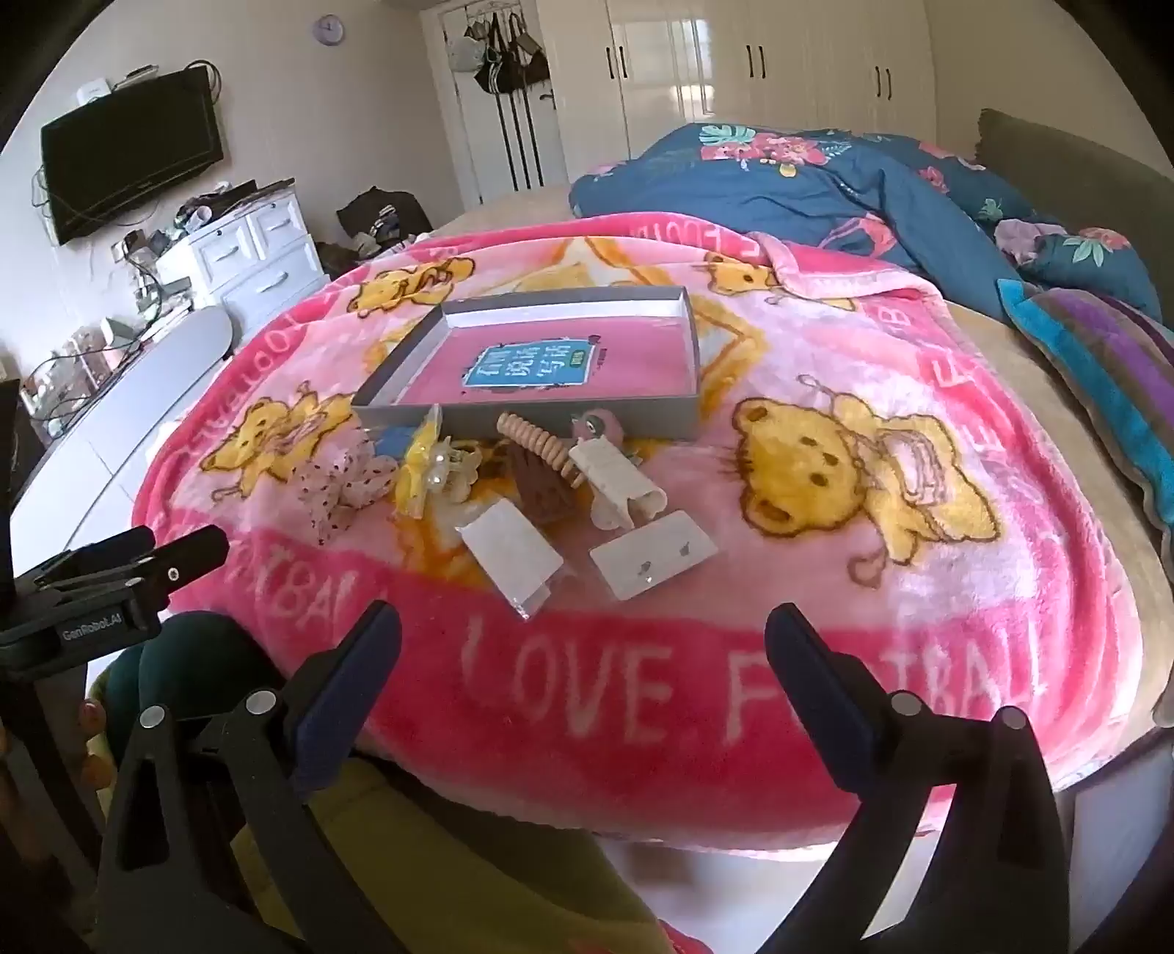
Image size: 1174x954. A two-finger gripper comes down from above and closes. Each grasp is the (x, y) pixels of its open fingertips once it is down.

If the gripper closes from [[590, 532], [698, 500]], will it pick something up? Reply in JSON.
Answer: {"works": true}

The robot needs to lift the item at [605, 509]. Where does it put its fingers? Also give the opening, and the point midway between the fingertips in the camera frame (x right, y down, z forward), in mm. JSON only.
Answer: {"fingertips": [[570, 557], [690, 497]], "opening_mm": 85, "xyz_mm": [30, 26, 271]}

